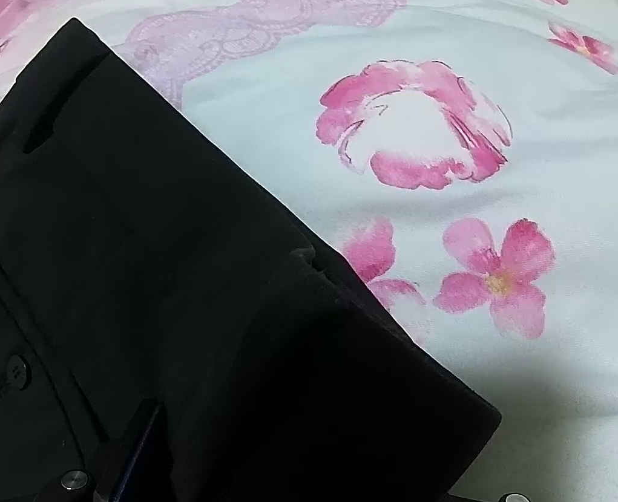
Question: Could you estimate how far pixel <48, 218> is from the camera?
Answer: 11.2 centimeters

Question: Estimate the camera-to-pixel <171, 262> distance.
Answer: 10.4 centimeters

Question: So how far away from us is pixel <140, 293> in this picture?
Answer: 10.1 centimeters

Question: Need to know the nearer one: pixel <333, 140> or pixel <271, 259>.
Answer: pixel <271, 259>

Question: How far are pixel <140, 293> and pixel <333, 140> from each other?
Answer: 8.0 centimeters

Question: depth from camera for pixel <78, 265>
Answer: 10.6 centimeters

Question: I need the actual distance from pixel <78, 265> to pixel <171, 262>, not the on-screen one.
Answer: 3.5 centimeters

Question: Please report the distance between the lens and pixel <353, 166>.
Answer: 11.8 centimeters

